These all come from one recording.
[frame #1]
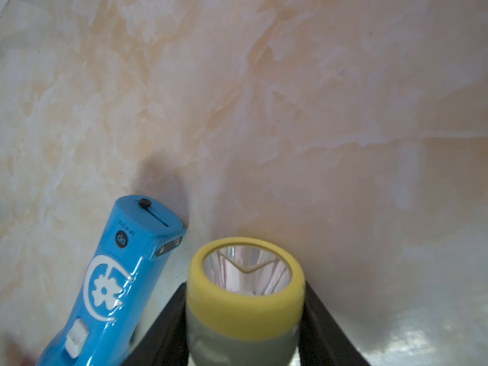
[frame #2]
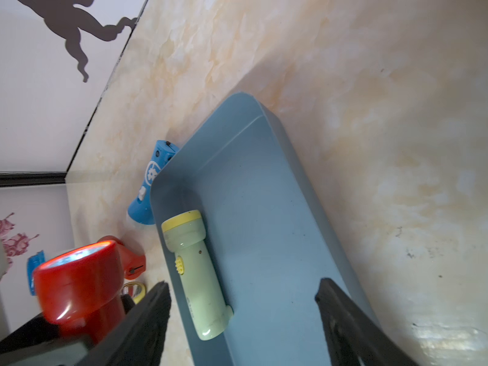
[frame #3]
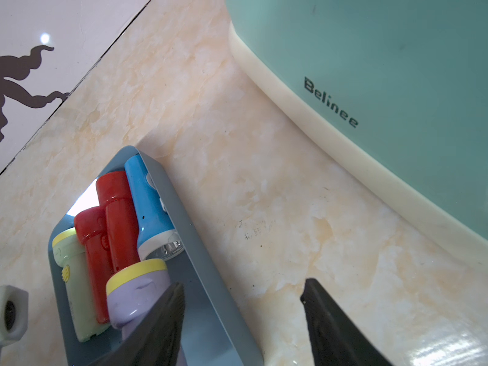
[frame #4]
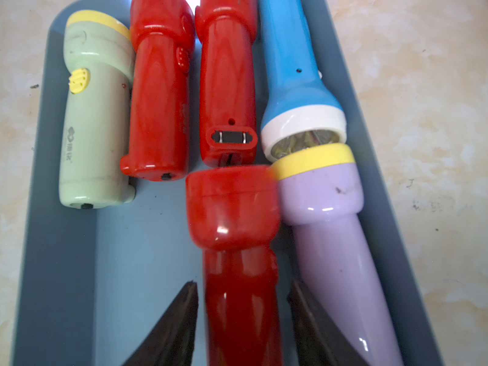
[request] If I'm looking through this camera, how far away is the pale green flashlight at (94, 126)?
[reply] Approximately 12.6 centimetres.
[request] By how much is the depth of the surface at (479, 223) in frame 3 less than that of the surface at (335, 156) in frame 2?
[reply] 5.2 centimetres.
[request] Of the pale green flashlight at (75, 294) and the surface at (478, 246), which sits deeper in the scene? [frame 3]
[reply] The pale green flashlight at (75, 294).
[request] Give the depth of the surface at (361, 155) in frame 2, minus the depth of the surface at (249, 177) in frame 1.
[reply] 4.1 centimetres.
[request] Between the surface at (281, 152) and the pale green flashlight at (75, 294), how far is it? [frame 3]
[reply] Approximately 28.4 centimetres.
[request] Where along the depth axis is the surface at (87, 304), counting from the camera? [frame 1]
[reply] Approximately 11.5 centimetres.
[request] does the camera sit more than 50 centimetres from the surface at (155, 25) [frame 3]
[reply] No.
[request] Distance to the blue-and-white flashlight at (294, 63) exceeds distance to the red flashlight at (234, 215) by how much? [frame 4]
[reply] Approximately 3.0 centimetres.
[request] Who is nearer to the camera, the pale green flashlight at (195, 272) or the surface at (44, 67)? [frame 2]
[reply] The pale green flashlight at (195, 272).
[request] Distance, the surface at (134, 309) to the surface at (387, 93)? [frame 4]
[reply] Approximately 22.9 centimetres.
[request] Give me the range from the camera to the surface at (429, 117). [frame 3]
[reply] Approximately 7.9 centimetres.
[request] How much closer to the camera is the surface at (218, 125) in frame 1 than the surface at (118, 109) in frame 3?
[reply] 23.3 centimetres.
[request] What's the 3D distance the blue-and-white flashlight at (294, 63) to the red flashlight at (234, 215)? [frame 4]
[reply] Approximately 9.0 centimetres.
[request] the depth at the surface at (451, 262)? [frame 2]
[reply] Approximately 12.2 centimetres.
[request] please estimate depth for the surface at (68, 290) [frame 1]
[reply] Approximately 17.8 centimetres.
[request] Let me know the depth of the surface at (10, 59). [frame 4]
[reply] Approximately 20.0 centimetres.
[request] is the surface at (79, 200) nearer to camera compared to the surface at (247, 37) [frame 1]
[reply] No.
